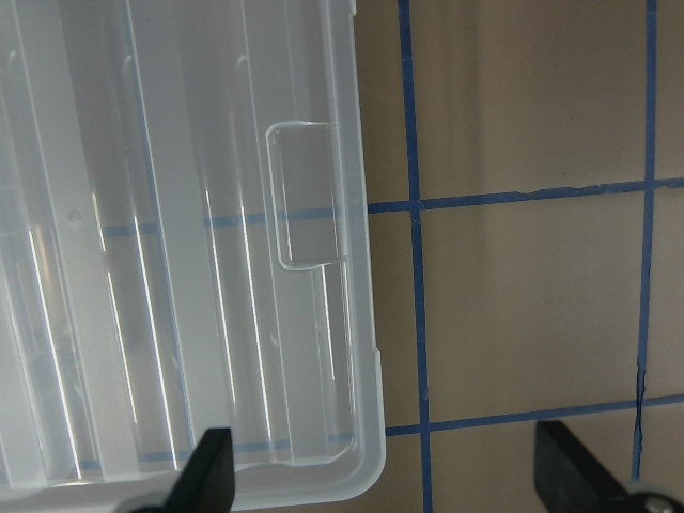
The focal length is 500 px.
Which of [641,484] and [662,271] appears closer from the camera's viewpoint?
[662,271]

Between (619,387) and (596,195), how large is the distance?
213 mm

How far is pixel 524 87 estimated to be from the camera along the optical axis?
1.537 feet

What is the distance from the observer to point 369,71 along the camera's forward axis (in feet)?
1.49

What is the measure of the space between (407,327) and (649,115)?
31.4 centimetres

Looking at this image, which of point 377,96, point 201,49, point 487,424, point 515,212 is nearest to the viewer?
point 201,49

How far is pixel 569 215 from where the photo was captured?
1.627ft

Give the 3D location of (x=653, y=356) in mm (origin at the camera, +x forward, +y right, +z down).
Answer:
(533, 333, 108)

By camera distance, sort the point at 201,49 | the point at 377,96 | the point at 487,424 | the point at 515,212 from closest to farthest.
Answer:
the point at 201,49, the point at 377,96, the point at 515,212, the point at 487,424

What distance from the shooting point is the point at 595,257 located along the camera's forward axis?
507 millimetres

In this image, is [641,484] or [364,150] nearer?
[364,150]

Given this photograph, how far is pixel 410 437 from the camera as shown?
0.53 m

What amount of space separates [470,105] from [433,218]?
0.366 ft

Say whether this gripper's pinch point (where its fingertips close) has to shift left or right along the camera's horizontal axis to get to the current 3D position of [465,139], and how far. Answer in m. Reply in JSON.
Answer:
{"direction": "right", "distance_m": 0.104}

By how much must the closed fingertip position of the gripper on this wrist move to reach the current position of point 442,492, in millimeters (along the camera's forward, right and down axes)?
(387, 97, 202)

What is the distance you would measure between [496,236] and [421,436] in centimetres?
22.6

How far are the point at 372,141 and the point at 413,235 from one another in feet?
0.33

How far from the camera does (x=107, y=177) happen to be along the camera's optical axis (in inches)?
17.03

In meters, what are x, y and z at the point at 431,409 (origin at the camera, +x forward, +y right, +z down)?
(0.527, 0.092, 0.162)

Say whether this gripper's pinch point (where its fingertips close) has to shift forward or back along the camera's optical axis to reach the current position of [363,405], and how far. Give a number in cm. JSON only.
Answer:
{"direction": "forward", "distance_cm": 15.6}

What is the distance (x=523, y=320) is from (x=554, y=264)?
65mm

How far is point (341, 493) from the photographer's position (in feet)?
1.13

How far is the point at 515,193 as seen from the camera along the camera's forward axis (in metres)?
0.49

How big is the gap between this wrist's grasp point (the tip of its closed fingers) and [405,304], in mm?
346

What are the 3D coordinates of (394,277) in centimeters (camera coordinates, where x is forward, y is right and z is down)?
(49.6, 5.0, 2.1)

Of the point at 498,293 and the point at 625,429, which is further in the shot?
the point at 625,429

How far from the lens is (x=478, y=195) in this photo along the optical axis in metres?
0.49
